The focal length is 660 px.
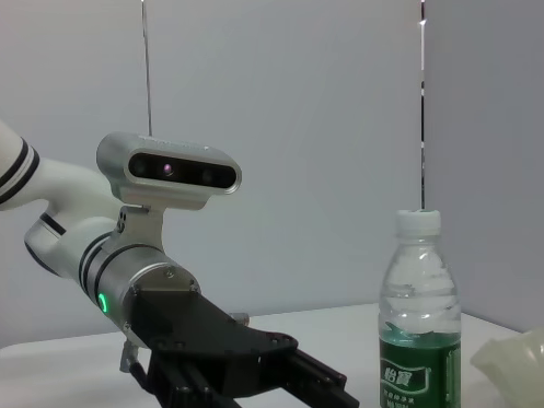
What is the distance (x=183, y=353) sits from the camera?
0.352 m

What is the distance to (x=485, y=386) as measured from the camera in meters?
0.622

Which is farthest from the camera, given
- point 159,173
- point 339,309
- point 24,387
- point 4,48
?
point 339,309

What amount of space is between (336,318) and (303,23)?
0.402m

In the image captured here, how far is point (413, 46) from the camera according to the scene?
3.185 ft

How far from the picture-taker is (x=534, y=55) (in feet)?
2.517

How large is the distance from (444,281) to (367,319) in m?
0.400

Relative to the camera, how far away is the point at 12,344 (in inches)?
32.07

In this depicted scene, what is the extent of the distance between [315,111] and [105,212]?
0.447 metres

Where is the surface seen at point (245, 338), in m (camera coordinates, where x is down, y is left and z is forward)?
(0.077, 0.015, 0.378)

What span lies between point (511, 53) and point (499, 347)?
0.393 m

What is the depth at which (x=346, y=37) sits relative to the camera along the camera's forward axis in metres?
0.935

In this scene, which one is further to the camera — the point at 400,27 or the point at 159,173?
the point at 400,27

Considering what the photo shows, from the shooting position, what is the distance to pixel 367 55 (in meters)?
0.948

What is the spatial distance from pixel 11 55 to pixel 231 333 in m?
0.560

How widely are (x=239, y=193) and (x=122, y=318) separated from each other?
0.485 meters

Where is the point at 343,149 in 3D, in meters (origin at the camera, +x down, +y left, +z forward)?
(-0.078, -0.101, 0.948)

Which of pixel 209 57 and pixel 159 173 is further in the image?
pixel 209 57

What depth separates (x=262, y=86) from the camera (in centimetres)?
90.0

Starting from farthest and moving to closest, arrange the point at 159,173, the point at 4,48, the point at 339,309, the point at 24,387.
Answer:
the point at 339,309
the point at 4,48
the point at 24,387
the point at 159,173

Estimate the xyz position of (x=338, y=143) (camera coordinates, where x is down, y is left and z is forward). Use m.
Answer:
(-0.086, -0.095, 0.945)

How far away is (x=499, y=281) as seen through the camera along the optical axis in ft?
2.766

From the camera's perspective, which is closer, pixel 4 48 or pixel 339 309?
pixel 4 48
